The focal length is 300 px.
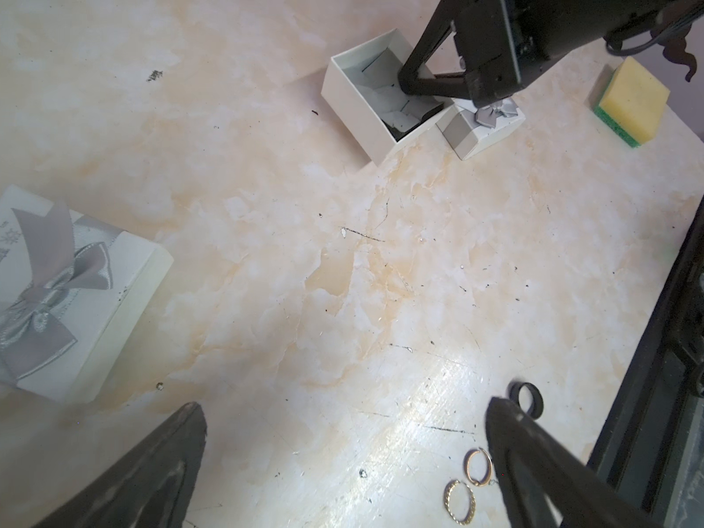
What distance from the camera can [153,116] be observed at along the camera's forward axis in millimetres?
203

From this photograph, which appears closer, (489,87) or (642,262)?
(489,87)

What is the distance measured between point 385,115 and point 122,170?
7.43 inches

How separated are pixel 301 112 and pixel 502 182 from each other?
19.8 cm

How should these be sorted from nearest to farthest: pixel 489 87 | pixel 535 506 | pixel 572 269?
pixel 535 506
pixel 489 87
pixel 572 269

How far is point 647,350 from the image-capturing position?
0.274 meters

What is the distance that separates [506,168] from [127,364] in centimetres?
33.7

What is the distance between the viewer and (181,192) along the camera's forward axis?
19.4cm

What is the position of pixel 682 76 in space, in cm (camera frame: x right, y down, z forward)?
(50.7, -27.0, 45.9)

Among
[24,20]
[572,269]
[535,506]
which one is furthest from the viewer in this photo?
[572,269]

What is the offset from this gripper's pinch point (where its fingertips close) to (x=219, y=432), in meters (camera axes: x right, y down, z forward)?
(-0.070, 0.040, 0.067)

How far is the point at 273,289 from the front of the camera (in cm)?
19.4

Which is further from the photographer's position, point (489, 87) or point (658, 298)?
point (658, 298)

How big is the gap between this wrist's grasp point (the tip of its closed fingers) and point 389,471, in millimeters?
116

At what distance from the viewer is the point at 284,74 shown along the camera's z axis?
24.7 cm

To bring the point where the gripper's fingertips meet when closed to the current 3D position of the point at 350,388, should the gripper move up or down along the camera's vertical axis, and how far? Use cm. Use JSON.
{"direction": "down", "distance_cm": 2.7}

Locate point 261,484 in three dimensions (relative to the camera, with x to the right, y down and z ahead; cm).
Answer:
(-5.0, 11.2, 16.4)

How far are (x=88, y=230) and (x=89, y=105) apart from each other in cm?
11.4

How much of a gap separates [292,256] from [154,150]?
0.117 metres

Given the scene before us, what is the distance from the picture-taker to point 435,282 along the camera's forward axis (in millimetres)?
233

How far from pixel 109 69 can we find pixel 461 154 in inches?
11.40

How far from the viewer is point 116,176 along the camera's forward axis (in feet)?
0.606

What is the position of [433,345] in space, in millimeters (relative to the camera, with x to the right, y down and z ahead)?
(58, 54, 217)

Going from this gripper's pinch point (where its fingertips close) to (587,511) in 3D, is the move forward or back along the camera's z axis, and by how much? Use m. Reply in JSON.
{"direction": "back", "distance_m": 0.035}

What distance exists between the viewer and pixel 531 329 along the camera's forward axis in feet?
0.809

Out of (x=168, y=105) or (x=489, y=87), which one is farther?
(x=168, y=105)

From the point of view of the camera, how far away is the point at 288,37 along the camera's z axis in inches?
10.27
